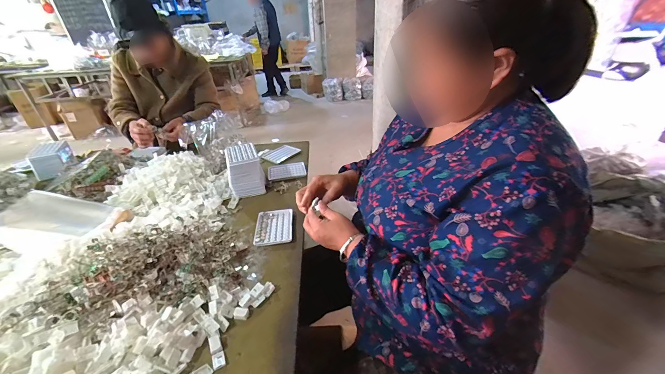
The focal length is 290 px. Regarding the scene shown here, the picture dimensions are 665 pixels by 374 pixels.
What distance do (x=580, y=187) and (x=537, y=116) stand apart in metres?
0.13

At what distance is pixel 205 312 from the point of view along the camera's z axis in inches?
21.08

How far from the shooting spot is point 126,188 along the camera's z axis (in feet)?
2.78

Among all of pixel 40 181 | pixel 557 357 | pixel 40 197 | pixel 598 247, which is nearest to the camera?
pixel 40 197

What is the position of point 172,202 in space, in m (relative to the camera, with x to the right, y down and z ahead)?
(-0.462, 0.045, 0.823)

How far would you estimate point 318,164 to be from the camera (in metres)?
2.58

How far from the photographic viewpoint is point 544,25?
1.415ft

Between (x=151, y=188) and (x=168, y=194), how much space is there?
0.161 ft

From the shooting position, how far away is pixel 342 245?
587mm

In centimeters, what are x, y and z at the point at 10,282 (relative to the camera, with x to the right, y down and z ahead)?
(-63.5, 18.9, 56.3)

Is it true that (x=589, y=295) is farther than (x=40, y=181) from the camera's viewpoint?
Yes

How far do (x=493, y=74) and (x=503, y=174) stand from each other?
0.18 meters

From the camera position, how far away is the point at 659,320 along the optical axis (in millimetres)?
1407

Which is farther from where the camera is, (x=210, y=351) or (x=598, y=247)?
(x=598, y=247)

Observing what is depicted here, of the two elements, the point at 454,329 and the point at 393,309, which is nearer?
the point at 454,329

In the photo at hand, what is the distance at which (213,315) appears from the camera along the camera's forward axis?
532 millimetres

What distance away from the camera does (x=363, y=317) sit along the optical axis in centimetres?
66.8

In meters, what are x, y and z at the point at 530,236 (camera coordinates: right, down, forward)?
(0.272, 0.068, 0.392)

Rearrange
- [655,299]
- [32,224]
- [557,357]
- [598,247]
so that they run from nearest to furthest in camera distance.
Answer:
[32,224], [557,357], [655,299], [598,247]

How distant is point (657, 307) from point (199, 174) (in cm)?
224.4

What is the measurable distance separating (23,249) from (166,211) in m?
0.28

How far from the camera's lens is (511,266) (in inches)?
15.46

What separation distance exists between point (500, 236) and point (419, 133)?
0.30 metres
